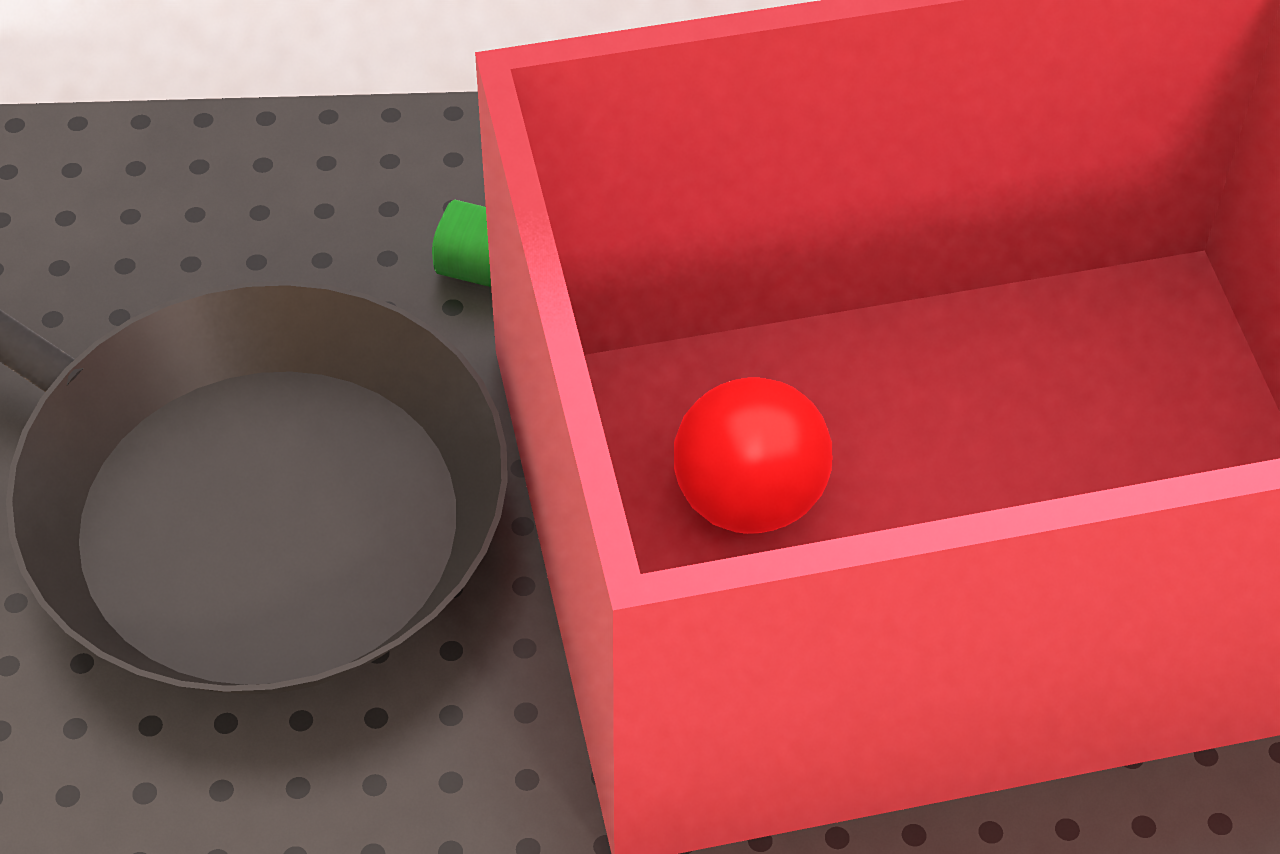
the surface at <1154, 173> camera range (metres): 1.230
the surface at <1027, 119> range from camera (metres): 1.174
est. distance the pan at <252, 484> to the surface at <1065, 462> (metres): 0.409
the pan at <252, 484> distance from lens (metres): 1.198
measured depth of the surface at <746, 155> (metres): 1.150
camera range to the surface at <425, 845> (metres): 1.087
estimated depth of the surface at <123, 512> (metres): 1.188
